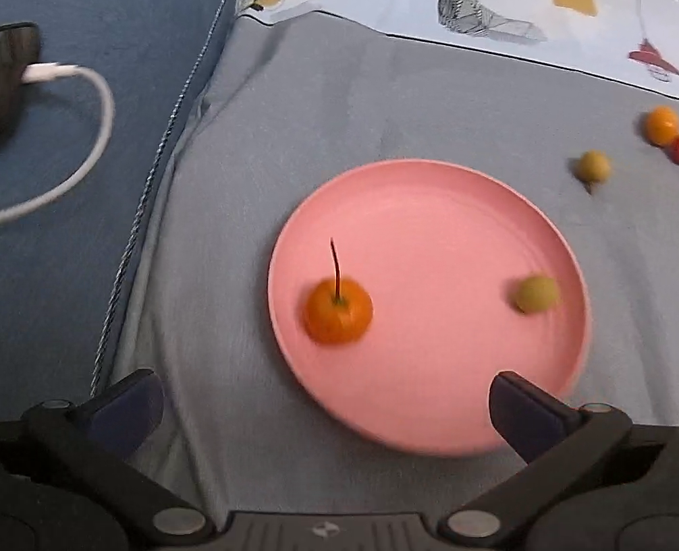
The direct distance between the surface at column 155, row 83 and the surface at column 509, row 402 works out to 29.2 cm.
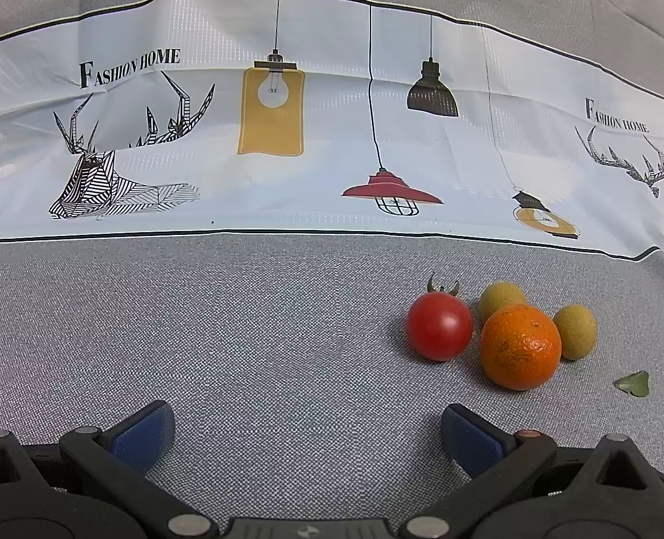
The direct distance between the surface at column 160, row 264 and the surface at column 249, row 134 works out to 19.5 cm.
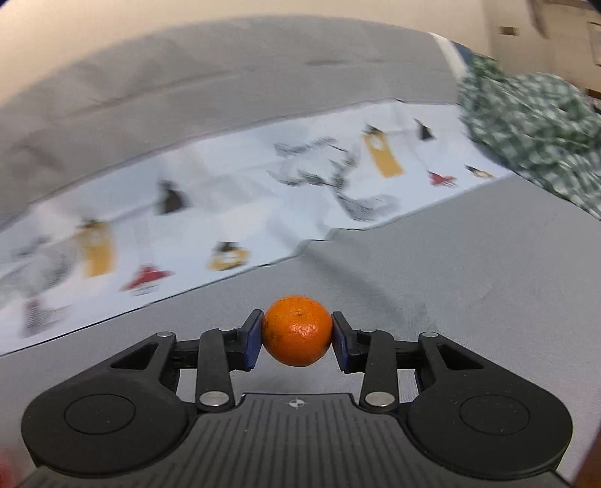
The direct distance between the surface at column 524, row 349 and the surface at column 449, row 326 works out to 8.7 cm.
